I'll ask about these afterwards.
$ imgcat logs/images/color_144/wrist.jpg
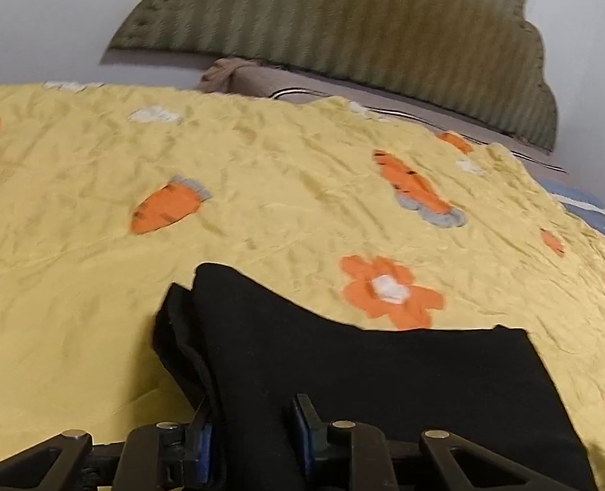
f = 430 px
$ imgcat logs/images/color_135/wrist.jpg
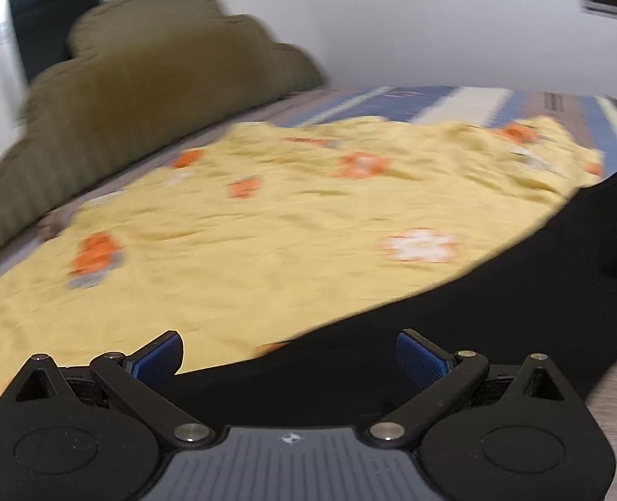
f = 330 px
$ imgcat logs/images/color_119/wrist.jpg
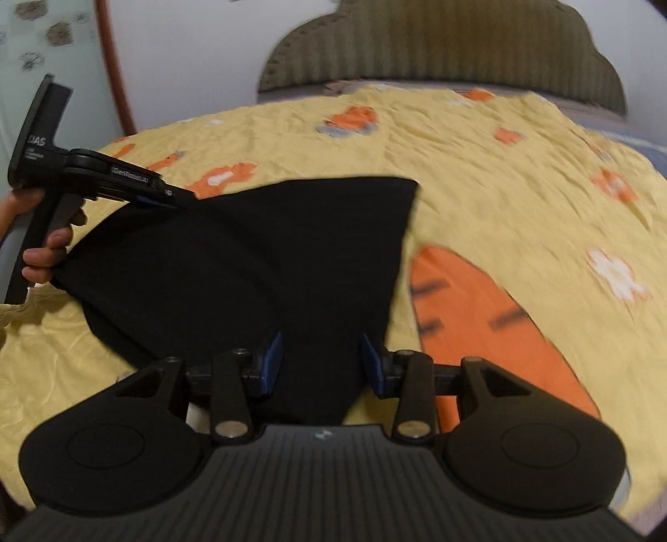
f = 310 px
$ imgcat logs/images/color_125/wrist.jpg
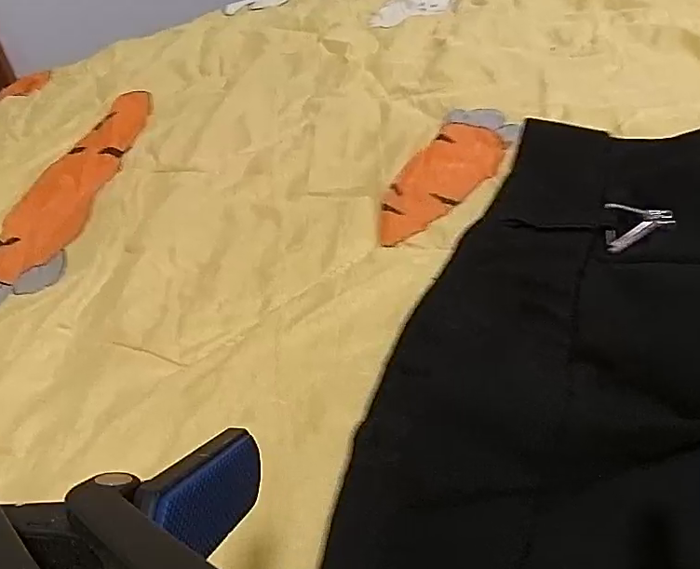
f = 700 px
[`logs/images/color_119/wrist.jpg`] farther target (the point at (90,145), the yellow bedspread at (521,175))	The point at (90,145)
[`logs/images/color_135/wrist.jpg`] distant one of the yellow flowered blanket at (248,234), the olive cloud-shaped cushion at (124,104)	The olive cloud-shaped cushion
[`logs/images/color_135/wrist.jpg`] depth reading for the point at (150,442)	2.1 inches
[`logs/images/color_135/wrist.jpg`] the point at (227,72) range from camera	59.1 inches
